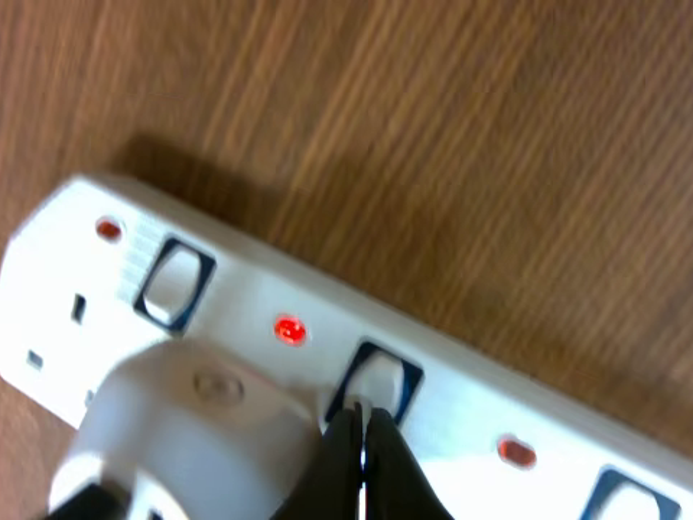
> What is the distance between the camera and the spot at (286, 194)?
a) 48 millimeters
b) 77 millimeters
c) 124 millimeters
d) 201 millimeters
c
> camera to the spot at (422, 61) distance pls
a) 106 millimeters
b) 54 millimeters
a
> Camera-to-spot at (485, 198) range?
a) 166 millimeters
b) 106 millimeters
b
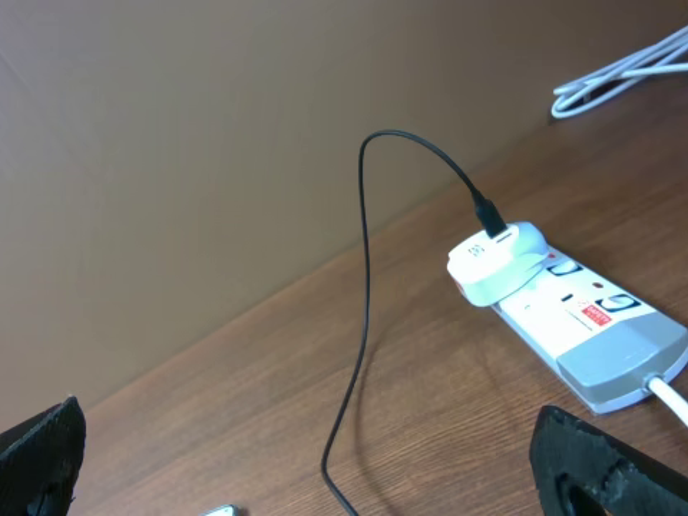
> What is the distance between the camera and the spot at (230, 413)?
a) 945 millimeters
b) 466 millimeters
c) 663 millimeters
b
> camera to the spot at (95, 146) distance pls
a) 386 millimeters
b) 759 millimeters
c) 541 millimeters
d) 1064 millimeters
c
> Camera-to-spot at (146, 409) range?
a) 576 millimeters
b) 281 millimeters
a
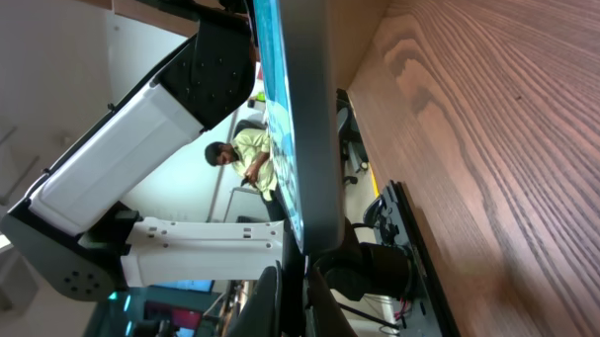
> What is the distance between the camera and the spot at (3, 14)?
a) 1004 millimeters
b) 694 millimeters
c) 2103 millimeters
d) 1453 millimeters
c
> camera to the spot at (227, 5) distance pls
a) 220 millimeters
b) 915 millimeters
c) 449 millimeters
a
> Camera-to-spot at (460, 19) range?
a) 883 millimeters
b) 1735 millimeters
c) 449 millimeters
d) 3412 millimeters
c
